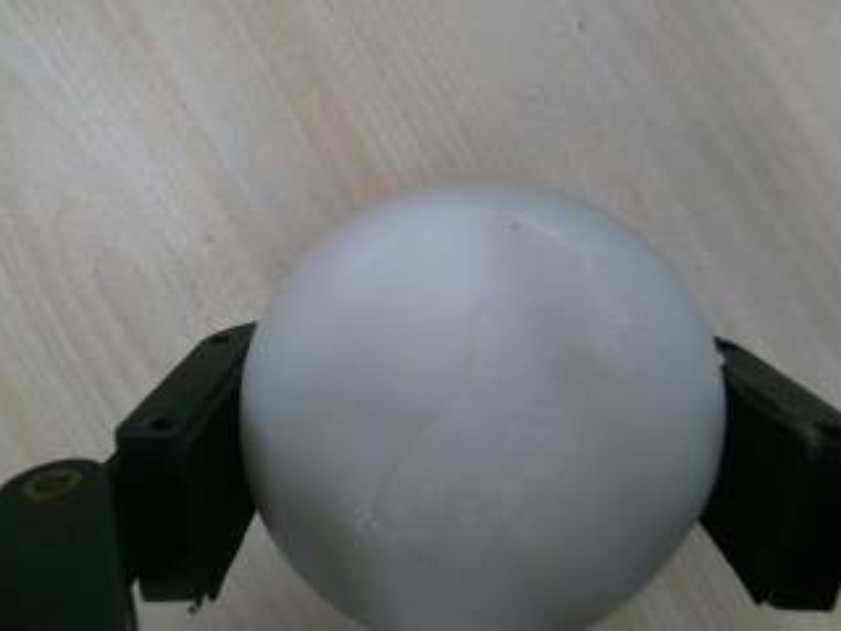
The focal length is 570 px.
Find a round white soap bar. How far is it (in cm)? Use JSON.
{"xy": [482, 398], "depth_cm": 6.6}
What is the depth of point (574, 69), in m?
0.122
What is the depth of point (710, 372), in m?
0.073
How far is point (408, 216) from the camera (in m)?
0.071
